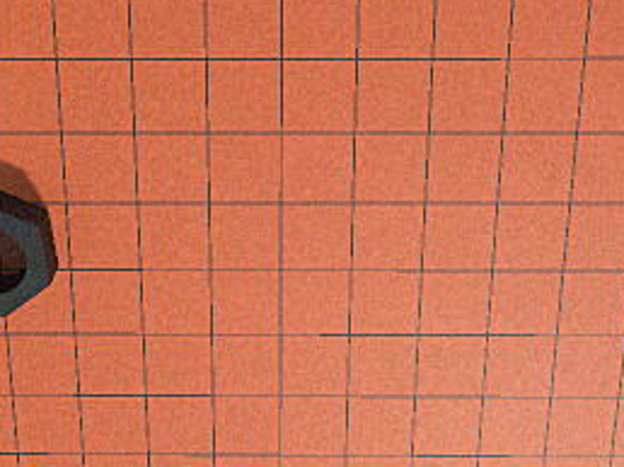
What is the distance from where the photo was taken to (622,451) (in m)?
0.204

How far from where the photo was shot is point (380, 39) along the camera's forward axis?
0.592ft

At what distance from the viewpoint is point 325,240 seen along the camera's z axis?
0.190 m

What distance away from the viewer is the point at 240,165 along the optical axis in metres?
0.186
